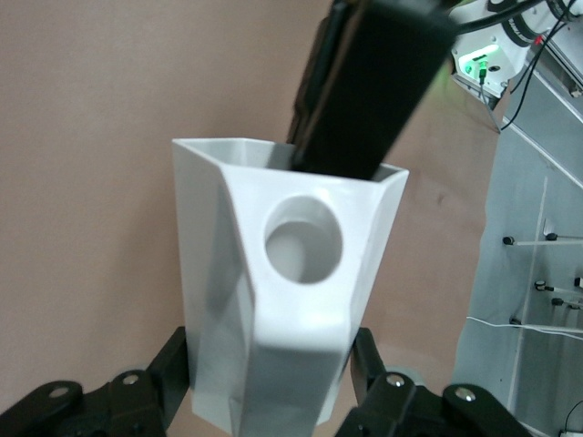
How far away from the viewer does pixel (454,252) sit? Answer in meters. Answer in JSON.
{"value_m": 0.751}

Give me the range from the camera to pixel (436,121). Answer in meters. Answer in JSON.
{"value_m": 0.740}

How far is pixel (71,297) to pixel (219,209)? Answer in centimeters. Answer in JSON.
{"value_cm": 40.9}

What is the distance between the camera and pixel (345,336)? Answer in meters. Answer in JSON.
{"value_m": 0.096}

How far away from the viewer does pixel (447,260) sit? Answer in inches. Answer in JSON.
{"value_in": 29.2}

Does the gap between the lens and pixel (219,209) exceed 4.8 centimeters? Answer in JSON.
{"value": true}

